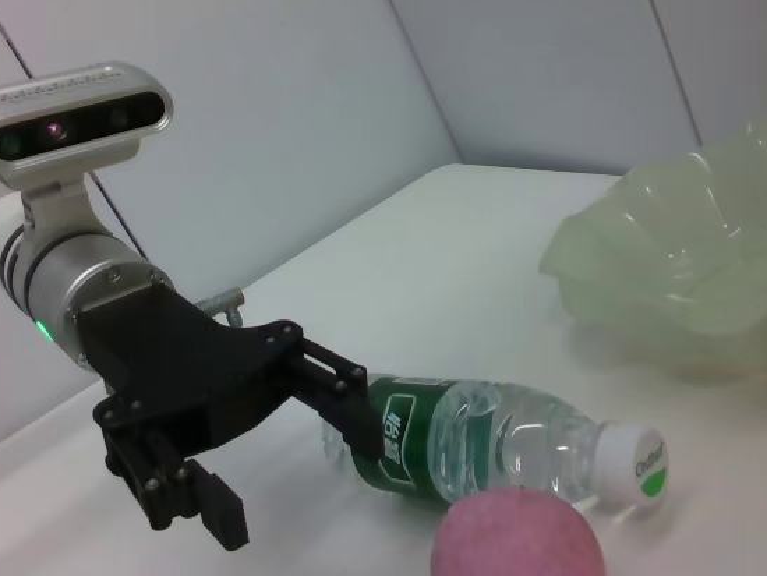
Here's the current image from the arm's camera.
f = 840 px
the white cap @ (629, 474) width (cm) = 3
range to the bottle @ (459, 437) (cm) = 38
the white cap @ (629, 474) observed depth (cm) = 34
